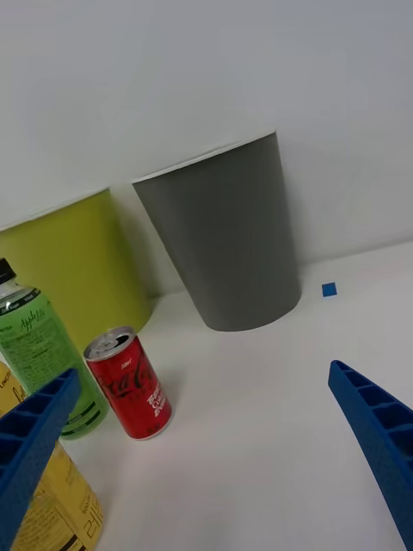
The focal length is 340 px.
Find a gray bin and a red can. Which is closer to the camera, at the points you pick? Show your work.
Gray bin: at (230, 232), depth ≈ 39.9 cm
Red can: at (120, 362), depth ≈ 29.3 cm
Comparison: 29.3 < 39.9
Answer: red can
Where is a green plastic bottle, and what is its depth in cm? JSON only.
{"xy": [32, 339], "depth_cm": 32.9}
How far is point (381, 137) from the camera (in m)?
0.49
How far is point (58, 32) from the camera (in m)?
0.50
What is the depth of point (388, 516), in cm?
21.0
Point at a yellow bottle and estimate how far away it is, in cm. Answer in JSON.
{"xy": [62, 508], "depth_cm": 23.2}
